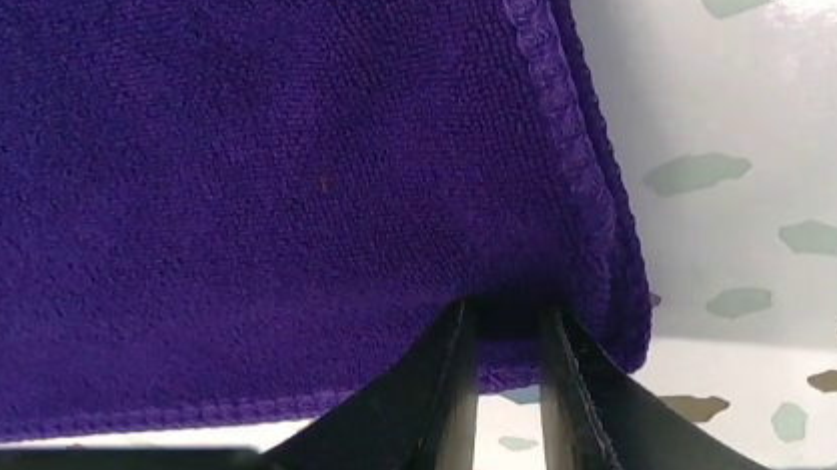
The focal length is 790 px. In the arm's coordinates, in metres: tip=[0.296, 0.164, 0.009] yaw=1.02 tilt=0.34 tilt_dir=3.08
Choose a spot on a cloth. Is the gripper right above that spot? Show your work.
Cloth: pixel (225, 89)
Where the gripper would land: (510, 307)
Error right in the image ≈ -0.052 m
Error up in the image ≈ 0.040 m
Image right, in the arm's axes = (cos(yaw), sin(yaw)) = (cos(1.02), sin(1.02)) = (0.523, 0.852)
Image up, in the arm's axes = (-sin(yaw), cos(yaw)) = (-0.852, 0.523)
Move = error right × image right + error up × image up = -0.052 × (0.523, 0.852) + 0.040 × (-0.852, 0.523) = (-0.061, -0.023) m
New position = tip + move = (0.296, 0.164) + (-0.061, -0.023) = (0.235, 0.141) m
Distance to move = √((-0.061)² + (-0.023)²) = 0.065 m
Lined up (within 0.02 m)? 0.065 ≥ 0.02, so no
